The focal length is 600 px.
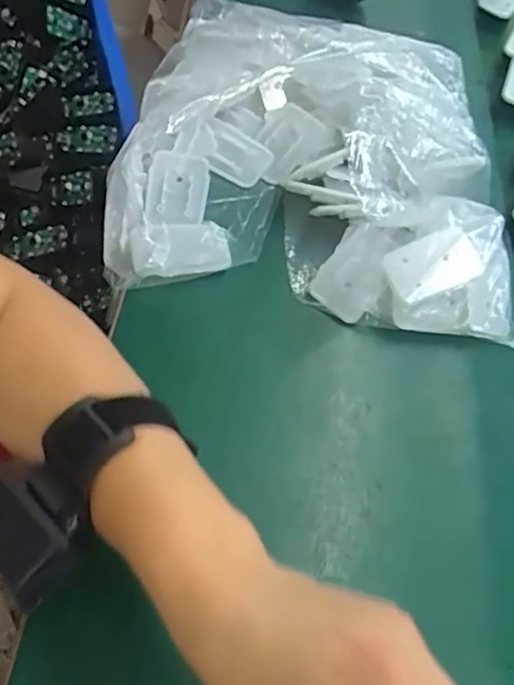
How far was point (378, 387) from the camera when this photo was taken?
0.401 meters

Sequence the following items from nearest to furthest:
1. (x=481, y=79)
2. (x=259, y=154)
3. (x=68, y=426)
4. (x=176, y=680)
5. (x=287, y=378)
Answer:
(x=68, y=426)
(x=176, y=680)
(x=287, y=378)
(x=259, y=154)
(x=481, y=79)

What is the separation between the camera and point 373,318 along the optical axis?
1.387 ft

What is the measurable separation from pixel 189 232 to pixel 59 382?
183 mm

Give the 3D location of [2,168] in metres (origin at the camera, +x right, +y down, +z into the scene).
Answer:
(-0.247, -0.169, 0.585)

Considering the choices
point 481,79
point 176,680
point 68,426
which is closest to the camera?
point 68,426

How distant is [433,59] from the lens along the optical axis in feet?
1.690

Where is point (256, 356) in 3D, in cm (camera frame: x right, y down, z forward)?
(0.0, 1.0, 41.2)

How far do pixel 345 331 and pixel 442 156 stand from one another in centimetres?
15.5

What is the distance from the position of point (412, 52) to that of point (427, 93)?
55 mm

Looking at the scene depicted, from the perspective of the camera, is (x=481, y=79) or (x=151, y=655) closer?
(x=151, y=655)

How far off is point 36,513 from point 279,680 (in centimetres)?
12.7

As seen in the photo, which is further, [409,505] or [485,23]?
[485,23]

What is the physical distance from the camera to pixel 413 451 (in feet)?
1.236

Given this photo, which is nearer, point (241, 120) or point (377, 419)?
point (377, 419)

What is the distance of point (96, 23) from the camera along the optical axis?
722mm

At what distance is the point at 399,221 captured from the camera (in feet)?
1.382

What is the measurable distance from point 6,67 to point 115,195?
32.7 cm

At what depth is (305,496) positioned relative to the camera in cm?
35.5

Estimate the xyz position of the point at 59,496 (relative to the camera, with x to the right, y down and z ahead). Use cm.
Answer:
(-8.7, 6.8, 26.4)

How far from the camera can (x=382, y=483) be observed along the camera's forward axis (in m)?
0.364

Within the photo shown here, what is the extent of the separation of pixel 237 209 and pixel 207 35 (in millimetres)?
160

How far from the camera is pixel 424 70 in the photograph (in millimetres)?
493
